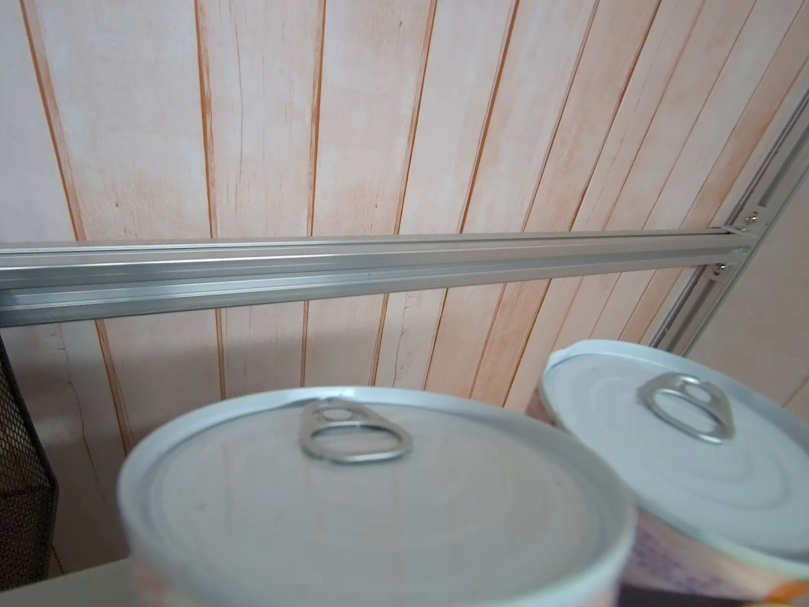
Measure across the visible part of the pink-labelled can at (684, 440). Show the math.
True size ≈ 7.4 cm
Edges: (638, 345), (763, 600)
Apparent size = √((763 − 638)² + (600 − 345)²) = 284 px
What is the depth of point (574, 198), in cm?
39.0
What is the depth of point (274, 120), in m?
0.247
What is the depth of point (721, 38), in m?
0.359
